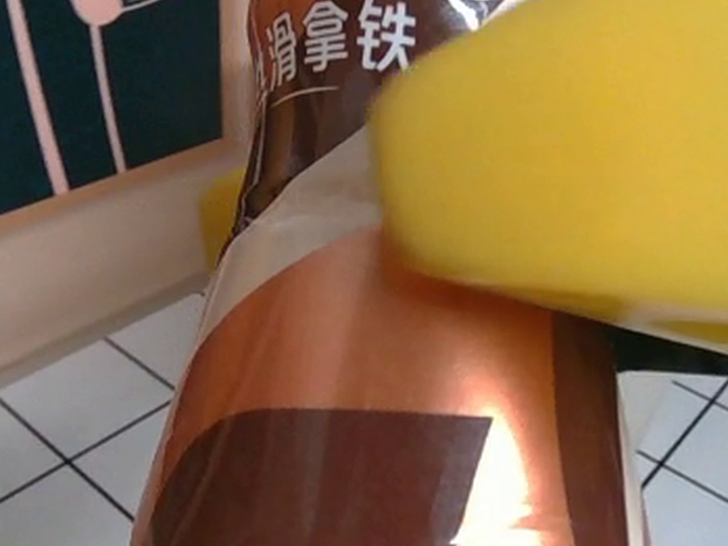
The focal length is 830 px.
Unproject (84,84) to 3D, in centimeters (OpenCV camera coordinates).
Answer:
(-20.5, -13.8, 61.8)

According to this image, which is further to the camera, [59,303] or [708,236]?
[59,303]

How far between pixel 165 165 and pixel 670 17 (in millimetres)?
684

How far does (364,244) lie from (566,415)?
23 millimetres

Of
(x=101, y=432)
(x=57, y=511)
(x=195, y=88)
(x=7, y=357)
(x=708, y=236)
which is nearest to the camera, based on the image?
(x=708, y=236)

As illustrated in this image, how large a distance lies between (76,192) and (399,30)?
608mm

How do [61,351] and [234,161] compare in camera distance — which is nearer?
[61,351]

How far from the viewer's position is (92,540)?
1.636ft

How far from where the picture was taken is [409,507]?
0.063 m

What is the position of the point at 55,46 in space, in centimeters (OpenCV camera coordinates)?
(-21.5, -15.6, 58.7)

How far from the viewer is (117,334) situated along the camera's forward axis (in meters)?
0.674

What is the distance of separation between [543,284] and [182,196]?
702 millimetres

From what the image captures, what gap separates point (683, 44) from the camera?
0.054m

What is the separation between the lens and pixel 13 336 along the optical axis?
0.650 meters

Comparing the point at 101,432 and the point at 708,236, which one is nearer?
the point at 708,236

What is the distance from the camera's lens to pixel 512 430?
67 millimetres

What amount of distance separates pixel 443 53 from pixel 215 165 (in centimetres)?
70.7

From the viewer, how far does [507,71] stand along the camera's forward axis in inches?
2.35

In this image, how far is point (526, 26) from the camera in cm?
5.9

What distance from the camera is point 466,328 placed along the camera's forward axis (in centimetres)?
6.9

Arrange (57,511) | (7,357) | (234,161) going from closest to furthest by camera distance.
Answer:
(57,511) < (7,357) < (234,161)

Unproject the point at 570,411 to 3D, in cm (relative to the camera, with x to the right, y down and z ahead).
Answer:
(1.8, 1.2, 7.0)

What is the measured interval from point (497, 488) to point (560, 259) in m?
0.019
